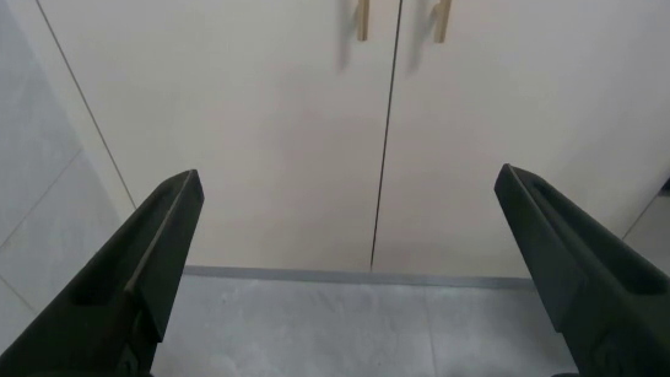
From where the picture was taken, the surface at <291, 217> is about 63.4 cm away.
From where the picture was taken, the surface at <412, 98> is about 48.4 cm away.
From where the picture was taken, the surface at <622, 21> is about 41.7 cm away.
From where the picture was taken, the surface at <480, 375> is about 70.5 cm away.
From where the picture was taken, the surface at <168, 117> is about 50.4 cm away.
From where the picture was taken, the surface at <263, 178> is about 57.5 cm away.
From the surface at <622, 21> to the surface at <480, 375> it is 57.5 cm.
